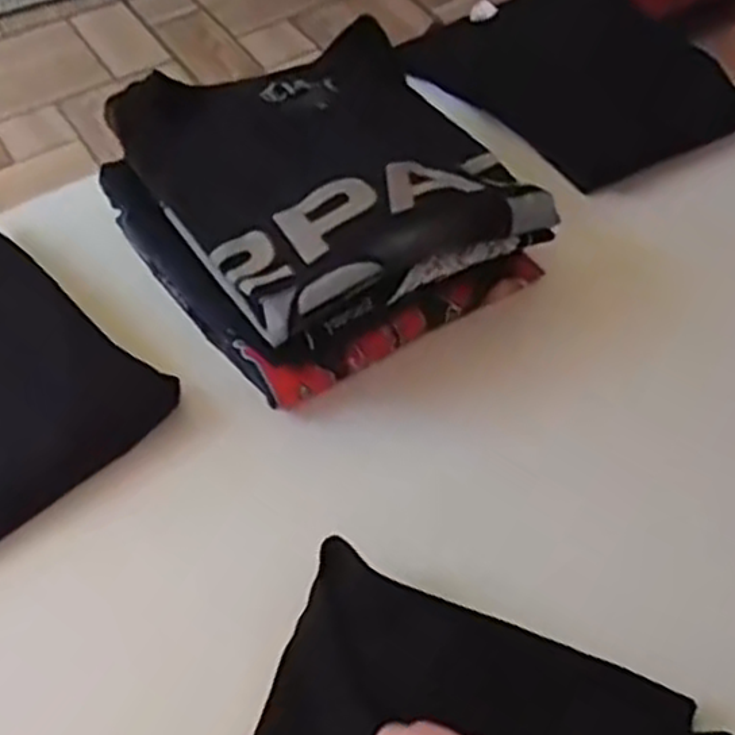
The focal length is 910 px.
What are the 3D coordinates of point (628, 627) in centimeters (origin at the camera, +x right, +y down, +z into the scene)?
(28.3, 28.2, 98.6)

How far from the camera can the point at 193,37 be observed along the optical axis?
2.19 metres

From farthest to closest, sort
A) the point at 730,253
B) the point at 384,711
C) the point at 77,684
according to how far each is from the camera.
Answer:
the point at 730,253 > the point at 77,684 > the point at 384,711

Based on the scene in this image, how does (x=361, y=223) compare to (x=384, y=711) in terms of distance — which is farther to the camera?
(x=361, y=223)

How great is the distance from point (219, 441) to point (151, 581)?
108 millimetres

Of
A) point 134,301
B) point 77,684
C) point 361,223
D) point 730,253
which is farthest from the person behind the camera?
point 730,253

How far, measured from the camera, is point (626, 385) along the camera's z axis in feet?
2.94

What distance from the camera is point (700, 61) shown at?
807mm

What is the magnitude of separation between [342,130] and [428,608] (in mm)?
345

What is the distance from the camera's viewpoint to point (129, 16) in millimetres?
2249

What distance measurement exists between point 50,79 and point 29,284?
1.62 meters

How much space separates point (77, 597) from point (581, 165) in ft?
1.98

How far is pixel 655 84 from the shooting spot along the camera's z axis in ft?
2.70

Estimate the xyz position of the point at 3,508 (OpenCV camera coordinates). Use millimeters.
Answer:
(-235, 91, 581)

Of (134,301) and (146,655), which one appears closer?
(146,655)

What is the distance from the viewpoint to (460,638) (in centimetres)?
51.5

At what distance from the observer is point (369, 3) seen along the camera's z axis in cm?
231.9

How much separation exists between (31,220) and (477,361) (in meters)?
0.44

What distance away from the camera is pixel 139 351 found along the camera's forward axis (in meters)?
0.66

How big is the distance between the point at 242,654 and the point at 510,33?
582mm

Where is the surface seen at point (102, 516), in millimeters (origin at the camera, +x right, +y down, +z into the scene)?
(-172, 97, 586)

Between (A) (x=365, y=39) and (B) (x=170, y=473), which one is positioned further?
(A) (x=365, y=39)

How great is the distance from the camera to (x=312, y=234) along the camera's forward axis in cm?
59.3
